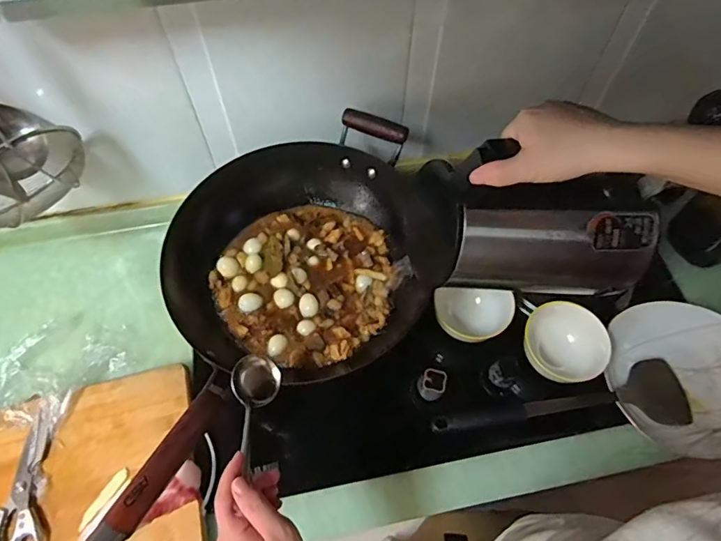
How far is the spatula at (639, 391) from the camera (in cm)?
69.5
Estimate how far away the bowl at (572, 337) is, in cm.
70.0
